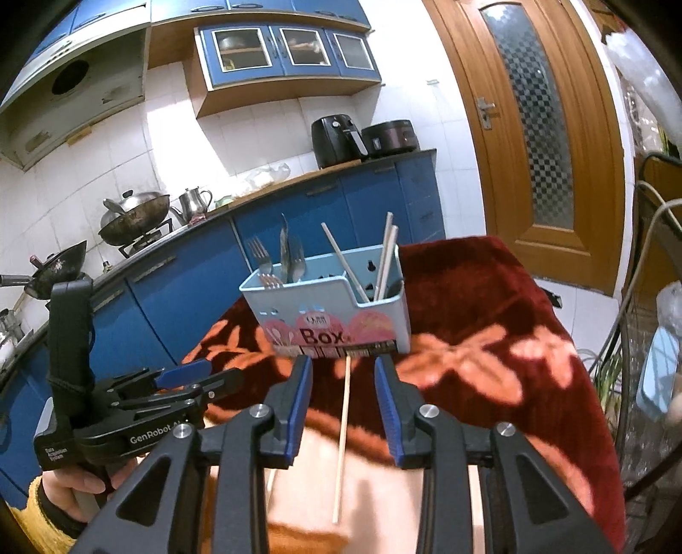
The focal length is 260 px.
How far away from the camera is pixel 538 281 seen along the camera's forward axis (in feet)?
3.89

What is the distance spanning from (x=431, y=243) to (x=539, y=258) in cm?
111.0

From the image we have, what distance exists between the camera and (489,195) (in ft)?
4.03

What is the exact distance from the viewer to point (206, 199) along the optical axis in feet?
3.36

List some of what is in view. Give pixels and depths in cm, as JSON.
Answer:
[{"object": "wooden door", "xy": [529, 128], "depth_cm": 84.9}, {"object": "kettle", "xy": [194, 203], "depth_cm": 97.2}]

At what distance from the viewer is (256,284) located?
1.116ft

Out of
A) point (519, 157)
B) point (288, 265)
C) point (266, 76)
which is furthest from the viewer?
point (519, 157)

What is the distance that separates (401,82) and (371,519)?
1827 millimetres

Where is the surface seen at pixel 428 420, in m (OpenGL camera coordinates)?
(0.027, -0.039, -0.073)

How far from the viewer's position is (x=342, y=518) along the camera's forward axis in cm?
14.2

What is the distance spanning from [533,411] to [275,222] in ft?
2.82

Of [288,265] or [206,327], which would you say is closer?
[288,265]

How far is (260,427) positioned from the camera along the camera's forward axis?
71mm

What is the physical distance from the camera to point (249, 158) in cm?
117.2

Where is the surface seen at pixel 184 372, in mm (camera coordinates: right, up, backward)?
(-143, -70, -200)

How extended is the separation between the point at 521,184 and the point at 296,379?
149.8 centimetres

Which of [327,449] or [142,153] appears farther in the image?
[142,153]

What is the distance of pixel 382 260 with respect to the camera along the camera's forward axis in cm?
29.0
